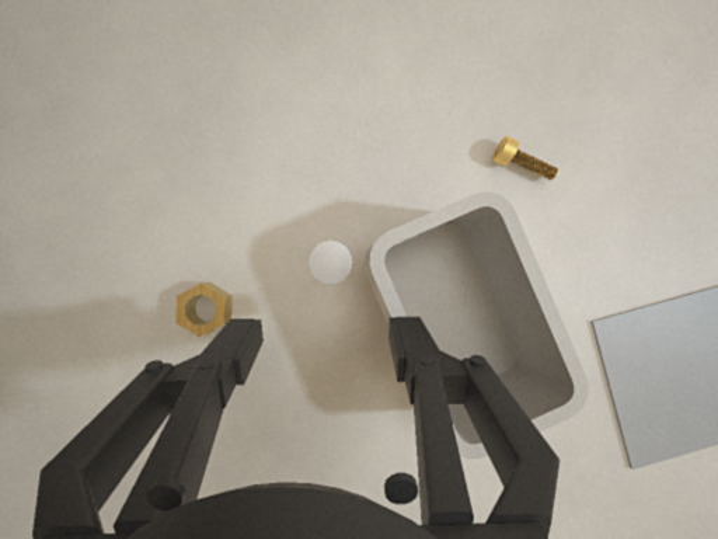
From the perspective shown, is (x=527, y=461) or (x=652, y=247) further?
(x=652, y=247)

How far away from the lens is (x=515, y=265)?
162mm

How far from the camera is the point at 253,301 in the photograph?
0.21m

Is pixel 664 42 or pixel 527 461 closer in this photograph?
pixel 527 461

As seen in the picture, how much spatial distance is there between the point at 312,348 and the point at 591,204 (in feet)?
0.62

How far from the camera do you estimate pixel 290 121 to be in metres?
0.21

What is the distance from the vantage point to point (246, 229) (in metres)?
0.21

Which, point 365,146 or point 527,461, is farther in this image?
point 365,146

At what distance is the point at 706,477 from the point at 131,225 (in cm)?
37.4

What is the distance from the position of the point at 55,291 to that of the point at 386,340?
19.3 centimetres

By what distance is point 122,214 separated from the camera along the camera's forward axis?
206 mm

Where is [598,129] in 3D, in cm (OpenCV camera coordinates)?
(14.4, -8.4, 21.5)

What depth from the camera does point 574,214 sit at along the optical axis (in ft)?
0.70

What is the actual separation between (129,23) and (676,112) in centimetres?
32.9

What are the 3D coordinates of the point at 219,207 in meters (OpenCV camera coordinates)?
(-0.081, -0.036, 0.208)

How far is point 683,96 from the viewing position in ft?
0.71

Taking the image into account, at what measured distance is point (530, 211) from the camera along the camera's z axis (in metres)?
0.21
